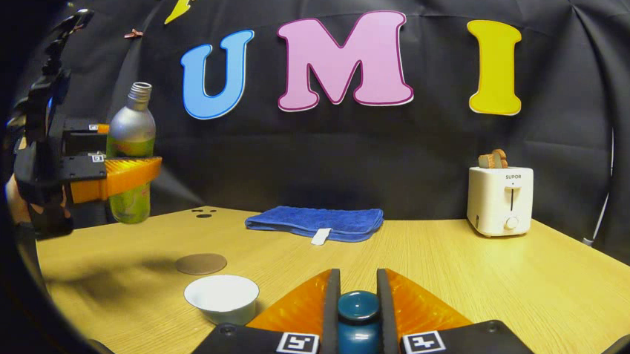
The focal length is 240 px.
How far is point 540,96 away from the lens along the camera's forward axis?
377mm

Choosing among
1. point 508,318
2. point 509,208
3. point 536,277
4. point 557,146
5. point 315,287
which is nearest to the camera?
point 315,287

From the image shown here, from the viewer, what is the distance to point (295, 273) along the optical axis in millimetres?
354

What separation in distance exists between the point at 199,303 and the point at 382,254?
33.2 cm

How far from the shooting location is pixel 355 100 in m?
0.58

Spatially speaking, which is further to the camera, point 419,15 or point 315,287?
point 419,15

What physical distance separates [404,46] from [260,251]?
0.65 metres

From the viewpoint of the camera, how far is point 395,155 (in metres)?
0.59

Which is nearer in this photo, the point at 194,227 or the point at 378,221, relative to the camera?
the point at 378,221

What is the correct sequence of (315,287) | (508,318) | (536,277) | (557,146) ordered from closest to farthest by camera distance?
(315,287)
(508,318)
(536,277)
(557,146)

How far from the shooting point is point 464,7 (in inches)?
15.15

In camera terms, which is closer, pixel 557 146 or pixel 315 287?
pixel 315 287

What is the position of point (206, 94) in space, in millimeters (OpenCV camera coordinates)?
(-390, -313, 720)

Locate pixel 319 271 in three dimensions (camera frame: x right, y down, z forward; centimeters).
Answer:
(0.2, 17.5, 35.8)

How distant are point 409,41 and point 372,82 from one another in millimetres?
166

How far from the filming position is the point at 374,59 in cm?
52.8

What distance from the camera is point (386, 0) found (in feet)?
1.51

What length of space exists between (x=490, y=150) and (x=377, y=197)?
0.35 meters

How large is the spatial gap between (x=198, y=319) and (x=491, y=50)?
0.83 m

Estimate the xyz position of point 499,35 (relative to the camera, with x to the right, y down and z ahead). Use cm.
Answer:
(46.3, -42.6, 36.8)

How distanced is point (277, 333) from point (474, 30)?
72.7 cm

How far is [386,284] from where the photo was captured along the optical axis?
4.52 inches

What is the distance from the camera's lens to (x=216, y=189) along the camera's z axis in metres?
0.84
